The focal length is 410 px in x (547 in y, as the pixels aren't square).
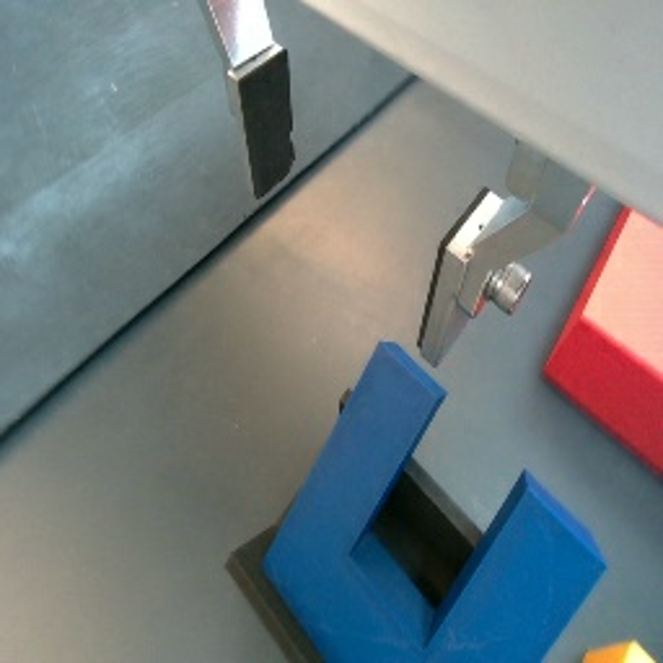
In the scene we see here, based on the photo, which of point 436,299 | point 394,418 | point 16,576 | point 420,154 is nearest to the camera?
point 436,299

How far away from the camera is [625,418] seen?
24.5 cm

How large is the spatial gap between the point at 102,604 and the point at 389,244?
0.259 m

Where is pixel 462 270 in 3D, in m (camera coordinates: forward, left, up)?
(0.110, -0.038, 0.012)

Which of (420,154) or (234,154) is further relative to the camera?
(420,154)

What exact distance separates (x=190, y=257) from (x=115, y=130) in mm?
79

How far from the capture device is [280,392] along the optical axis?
26.5 centimetres

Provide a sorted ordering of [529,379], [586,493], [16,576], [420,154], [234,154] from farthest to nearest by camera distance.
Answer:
1. [420,154]
2. [234,154]
3. [529,379]
4. [586,493]
5. [16,576]

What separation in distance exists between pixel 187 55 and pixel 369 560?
0.286 meters

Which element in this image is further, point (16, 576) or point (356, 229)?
point (356, 229)

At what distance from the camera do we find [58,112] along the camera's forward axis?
0.255 m

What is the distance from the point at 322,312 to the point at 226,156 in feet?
0.391

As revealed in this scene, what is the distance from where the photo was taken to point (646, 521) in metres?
0.236

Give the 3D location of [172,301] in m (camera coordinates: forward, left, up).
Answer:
(0.293, 0.110, 0.016)

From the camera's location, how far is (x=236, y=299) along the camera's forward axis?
296 millimetres

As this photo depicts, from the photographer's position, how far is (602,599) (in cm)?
21.8

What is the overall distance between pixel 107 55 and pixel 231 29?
18.9 centimetres

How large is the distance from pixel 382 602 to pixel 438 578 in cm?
6.2

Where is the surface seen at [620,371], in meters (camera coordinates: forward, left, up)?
(0.232, -0.172, -0.018)

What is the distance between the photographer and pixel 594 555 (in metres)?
0.137

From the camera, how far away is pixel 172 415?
0.255 meters

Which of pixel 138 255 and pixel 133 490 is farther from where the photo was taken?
pixel 138 255

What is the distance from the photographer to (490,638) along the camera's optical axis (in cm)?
14.9
